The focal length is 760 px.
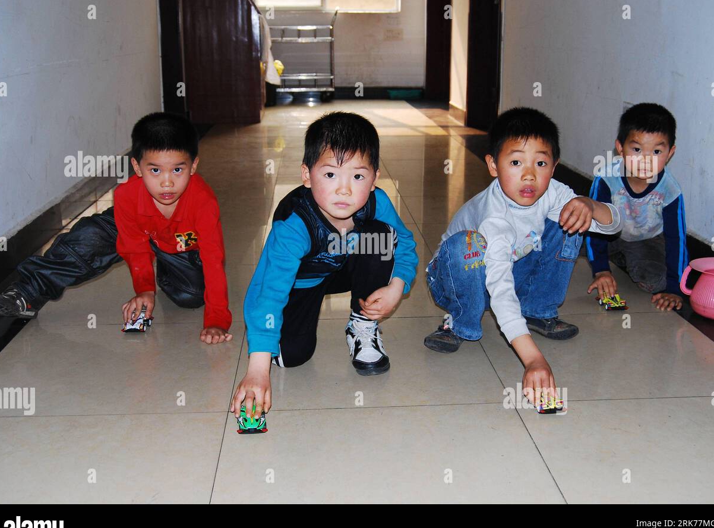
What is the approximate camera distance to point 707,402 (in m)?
1.63

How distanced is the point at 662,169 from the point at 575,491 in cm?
127

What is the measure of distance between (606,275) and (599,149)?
1310mm

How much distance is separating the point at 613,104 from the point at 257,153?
2.40m

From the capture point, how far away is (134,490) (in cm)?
132

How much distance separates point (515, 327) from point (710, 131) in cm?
125

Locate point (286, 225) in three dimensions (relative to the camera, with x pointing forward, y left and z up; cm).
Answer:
(162, 15, 8)

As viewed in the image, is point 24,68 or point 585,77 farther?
point 585,77

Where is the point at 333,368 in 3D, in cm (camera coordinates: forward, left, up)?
(182, 6, -25)

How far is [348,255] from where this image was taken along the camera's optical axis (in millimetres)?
1776

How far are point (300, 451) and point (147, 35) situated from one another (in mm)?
4445

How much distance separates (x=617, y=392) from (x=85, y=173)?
2630mm

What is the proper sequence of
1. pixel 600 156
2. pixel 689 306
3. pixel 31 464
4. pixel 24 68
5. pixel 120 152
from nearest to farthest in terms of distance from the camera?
pixel 31 464, pixel 689 306, pixel 24 68, pixel 600 156, pixel 120 152

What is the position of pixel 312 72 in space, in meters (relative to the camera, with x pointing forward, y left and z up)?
(8.64, 0.50, 2.16)

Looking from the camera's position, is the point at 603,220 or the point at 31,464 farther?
the point at 603,220

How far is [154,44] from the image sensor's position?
550cm

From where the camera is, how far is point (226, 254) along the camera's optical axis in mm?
2723

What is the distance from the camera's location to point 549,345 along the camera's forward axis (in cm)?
195

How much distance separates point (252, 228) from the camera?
306 cm

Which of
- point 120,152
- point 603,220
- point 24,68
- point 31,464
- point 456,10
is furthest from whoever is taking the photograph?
point 456,10

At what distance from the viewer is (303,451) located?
1.45 meters

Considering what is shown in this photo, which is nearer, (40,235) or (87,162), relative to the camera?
(40,235)

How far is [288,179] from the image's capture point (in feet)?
13.4
